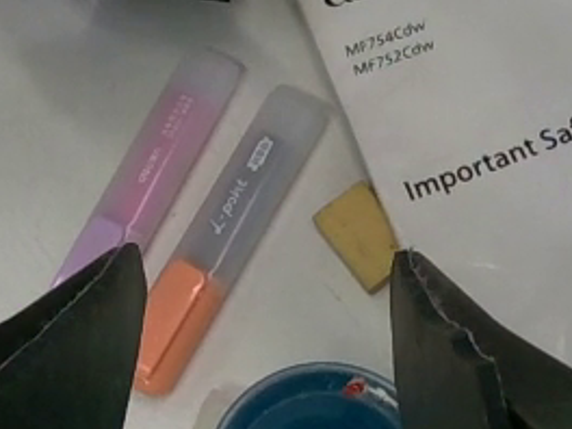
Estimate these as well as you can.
[request] dist the point at (267, 204) to the point at (388, 24), in inches? No need to be exact. Reply in plain English.
[reply] The estimated distance from the point at (388, 24) to the point at (267, 204) is 3in.
[request] Quick sanity check: the point at (113, 297) more than 12in out from the camera? (Y/N)
[reply] N
[request] Estimate depth: the point at (388, 24). In inches, please. No need to be exact. Reply in plain English.
[reply] In this image, the depth of the point at (388, 24) is roughly 12in.
[request] Estimate the extra distance from the camera to the point at (267, 204) compared with the point at (503, 427). In inches, please. No need to be exact. Reply in plain English.
[reply] How much farther the point at (267, 204) is than the point at (503, 427) from the camera: 9in.
[request] Tell me the distance between the camera and the point at (382, 50). In inches, please. No need to be exact. Reply in plain English.
[reply] Along the camera's viewing axis, the point at (382, 50) is 12in out.
